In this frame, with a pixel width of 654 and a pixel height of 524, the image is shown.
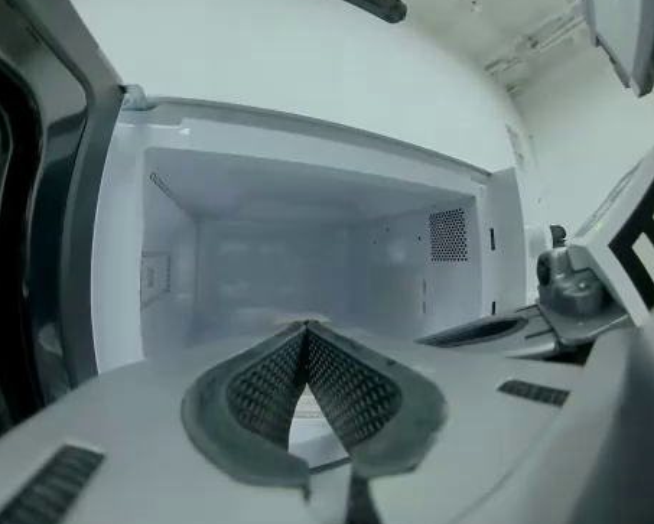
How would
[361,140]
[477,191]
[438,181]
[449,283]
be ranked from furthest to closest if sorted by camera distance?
[449,283] → [477,191] → [438,181] → [361,140]

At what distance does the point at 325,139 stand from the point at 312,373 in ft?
0.442

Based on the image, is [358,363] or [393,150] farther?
[393,150]

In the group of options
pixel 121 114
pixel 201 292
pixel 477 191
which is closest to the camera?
pixel 121 114

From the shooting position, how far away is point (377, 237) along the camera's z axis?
345 millimetres

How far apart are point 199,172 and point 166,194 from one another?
0.154 ft

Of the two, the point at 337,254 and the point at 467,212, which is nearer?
the point at 467,212

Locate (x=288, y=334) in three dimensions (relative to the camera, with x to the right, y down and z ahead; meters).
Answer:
(-0.017, 0.034, 0.100)

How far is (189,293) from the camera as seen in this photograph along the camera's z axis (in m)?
0.301

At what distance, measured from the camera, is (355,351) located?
0.083 metres

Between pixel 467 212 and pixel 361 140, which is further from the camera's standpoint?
pixel 467 212

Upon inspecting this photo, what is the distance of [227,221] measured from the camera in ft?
1.091

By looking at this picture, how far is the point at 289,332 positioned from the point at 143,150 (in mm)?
120

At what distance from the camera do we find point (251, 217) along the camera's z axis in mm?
327

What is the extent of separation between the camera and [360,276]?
39.6 cm

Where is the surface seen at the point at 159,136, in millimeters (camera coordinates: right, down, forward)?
(-88, -63, 81)

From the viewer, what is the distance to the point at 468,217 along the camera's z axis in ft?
0.681

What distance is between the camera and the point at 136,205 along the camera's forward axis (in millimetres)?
86

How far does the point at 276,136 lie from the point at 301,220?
25.4cm

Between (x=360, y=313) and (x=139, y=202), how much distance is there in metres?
0.369

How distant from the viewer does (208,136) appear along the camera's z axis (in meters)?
0.093

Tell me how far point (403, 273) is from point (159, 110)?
1.018 ft

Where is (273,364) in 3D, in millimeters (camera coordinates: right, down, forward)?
(-20, 42, 85)
